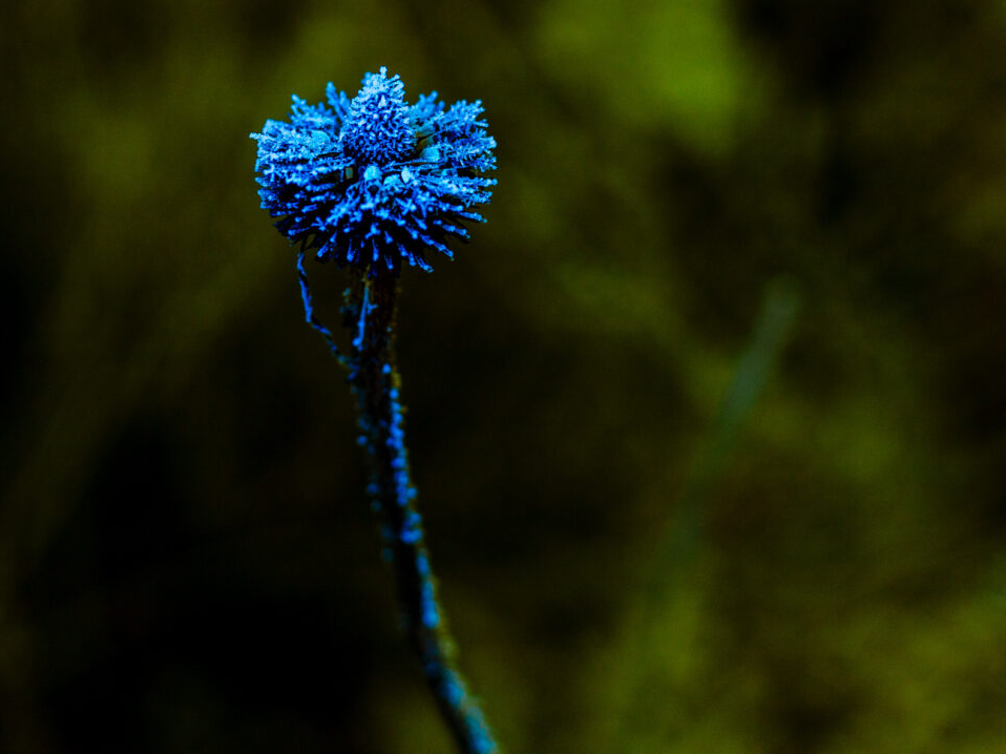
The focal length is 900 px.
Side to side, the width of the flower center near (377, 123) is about 7 mm.
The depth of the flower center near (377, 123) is 92 mm.
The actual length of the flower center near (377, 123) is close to 10 mm.
